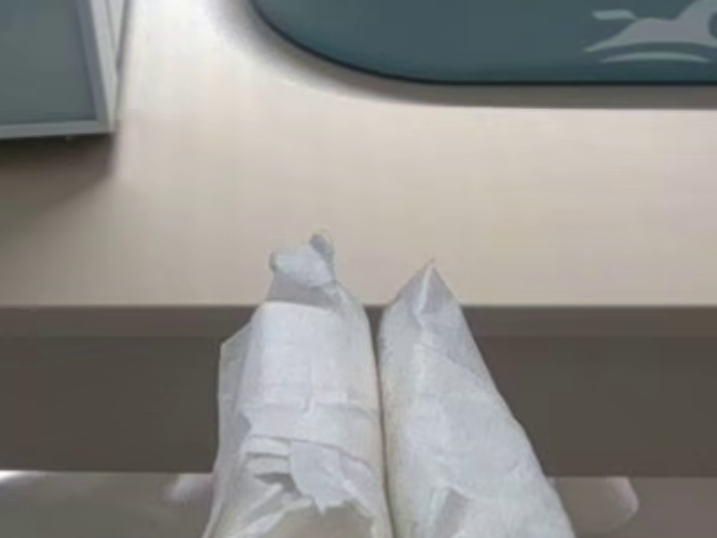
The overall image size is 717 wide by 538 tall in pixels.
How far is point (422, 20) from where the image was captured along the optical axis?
18.78 inches

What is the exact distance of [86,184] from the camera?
43.8cm

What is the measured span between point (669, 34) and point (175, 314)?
0.228m

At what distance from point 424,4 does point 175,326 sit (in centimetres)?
16.9

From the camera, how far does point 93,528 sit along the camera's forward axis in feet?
2.162

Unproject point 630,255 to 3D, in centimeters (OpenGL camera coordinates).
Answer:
(9.3, 0.4, -41.5)

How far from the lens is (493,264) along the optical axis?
16.13 inches

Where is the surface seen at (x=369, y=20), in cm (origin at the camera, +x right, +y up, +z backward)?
(0.2, 9.9, -48.4)

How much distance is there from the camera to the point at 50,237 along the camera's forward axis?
41.5 centimetres

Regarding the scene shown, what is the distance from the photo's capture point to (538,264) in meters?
0.410

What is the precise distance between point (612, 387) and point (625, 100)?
125 mm

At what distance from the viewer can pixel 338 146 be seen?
458mm

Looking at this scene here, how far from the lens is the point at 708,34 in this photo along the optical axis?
1.564 ft

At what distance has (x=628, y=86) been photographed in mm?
491

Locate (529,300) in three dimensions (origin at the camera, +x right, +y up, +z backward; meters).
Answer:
(0.056, -0.011, -0.396)

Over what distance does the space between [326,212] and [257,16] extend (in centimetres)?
13.7
